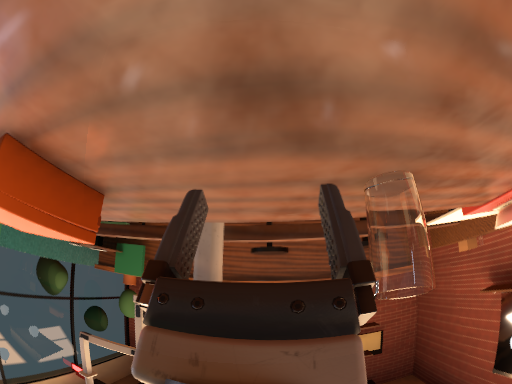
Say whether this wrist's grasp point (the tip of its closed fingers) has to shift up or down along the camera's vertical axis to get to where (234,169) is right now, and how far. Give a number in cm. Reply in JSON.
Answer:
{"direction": "up", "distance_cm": 2.0}

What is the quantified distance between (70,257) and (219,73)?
10.734ft

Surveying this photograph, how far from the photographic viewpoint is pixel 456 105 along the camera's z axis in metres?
0.078

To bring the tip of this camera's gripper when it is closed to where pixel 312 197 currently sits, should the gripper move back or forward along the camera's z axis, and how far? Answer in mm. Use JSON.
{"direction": "forward", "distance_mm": 87}

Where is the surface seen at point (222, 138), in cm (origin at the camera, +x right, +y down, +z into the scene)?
(-1.9, -3.1, 12.3)

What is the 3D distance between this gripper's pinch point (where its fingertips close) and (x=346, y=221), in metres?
0.053

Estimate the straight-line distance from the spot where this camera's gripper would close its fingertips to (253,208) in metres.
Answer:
0.123

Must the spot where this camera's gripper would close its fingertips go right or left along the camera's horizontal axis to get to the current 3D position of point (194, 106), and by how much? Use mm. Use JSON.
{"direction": "left", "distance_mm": 33}

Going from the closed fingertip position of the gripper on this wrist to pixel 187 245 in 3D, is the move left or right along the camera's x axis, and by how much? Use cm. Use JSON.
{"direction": "left", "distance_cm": 3.6}

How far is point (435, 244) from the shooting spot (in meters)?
2.011

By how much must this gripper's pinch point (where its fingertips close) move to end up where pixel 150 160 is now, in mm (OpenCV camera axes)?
(-79, -26, 14)

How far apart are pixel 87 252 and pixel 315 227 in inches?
124.61

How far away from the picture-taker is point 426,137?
4.32 inches

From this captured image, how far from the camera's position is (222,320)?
2.26 inches

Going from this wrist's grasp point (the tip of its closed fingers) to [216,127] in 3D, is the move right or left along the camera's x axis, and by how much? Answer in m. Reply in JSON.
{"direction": "left", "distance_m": 0.024}

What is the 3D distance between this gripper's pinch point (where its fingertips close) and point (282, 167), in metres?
0.037

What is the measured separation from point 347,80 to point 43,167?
0.231m

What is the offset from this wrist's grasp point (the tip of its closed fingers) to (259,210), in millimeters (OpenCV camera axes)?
(1, 19, 130)

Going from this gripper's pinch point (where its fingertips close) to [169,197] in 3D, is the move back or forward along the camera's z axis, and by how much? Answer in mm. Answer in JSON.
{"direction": "forward", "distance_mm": 88}

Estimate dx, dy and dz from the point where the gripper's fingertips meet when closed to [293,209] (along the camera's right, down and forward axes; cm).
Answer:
(4.1, 1.8, 12.6)
